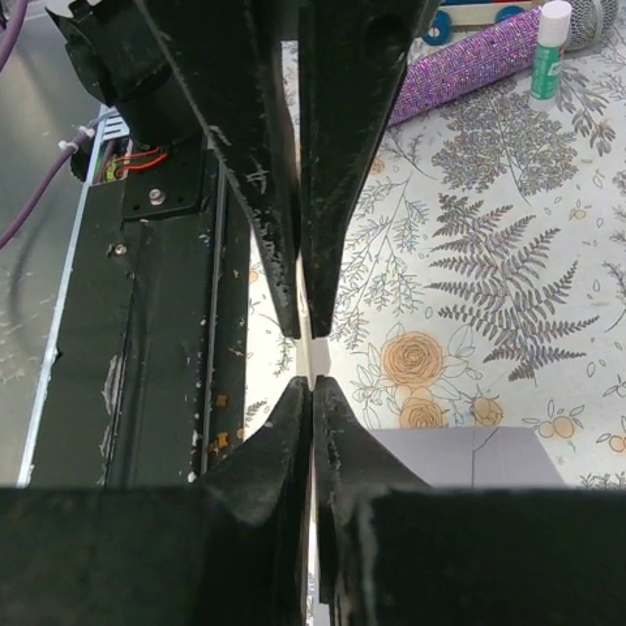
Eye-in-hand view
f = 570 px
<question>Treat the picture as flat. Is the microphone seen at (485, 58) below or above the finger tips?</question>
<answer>above</answer>
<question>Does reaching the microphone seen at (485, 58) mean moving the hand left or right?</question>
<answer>right</answer>
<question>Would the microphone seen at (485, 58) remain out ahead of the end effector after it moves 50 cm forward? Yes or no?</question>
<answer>no</answer>
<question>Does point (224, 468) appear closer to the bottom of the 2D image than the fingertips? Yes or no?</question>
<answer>yes</answer>
